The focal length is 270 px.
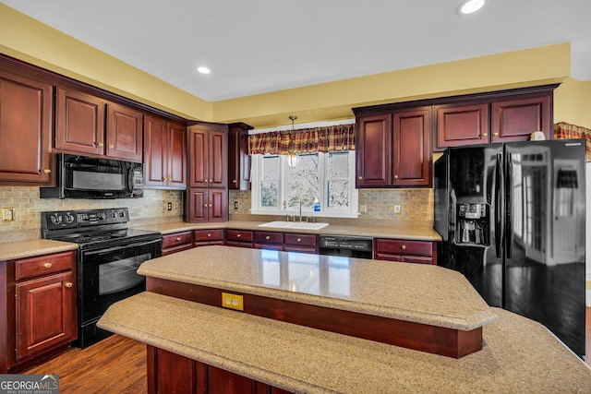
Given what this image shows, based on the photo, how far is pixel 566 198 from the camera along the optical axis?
204 cm

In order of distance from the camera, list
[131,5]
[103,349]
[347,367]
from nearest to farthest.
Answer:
[347,367] → [131,5] → [103,349]

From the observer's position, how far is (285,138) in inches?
149

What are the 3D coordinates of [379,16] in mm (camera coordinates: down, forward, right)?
(-1319, 2002, 616)

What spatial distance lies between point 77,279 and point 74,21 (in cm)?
200

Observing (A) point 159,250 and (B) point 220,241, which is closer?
(A) point 159,250

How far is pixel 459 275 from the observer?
4.35 feet

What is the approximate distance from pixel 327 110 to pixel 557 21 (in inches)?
78.9

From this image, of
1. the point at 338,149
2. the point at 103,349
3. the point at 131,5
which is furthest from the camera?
the point at 338,149

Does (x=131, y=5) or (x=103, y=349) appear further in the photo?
(x=103, y=349)

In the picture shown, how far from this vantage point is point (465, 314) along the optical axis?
89cm

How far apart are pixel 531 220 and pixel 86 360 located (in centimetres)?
358

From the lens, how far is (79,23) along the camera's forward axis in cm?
209

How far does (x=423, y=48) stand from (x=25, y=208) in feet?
12.4

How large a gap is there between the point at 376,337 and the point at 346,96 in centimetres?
266

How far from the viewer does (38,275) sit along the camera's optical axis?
201cm

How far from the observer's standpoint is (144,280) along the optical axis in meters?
2.74

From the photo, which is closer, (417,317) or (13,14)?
(417,317)

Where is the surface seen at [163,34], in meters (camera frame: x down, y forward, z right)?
(-1.32, 2.24, -1.07)

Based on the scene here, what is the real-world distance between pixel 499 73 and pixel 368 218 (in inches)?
76.4

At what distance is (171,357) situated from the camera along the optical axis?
1188 millimetres

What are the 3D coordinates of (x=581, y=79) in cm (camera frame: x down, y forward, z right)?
(-128, 299, 311)

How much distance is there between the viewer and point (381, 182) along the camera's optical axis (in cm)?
310
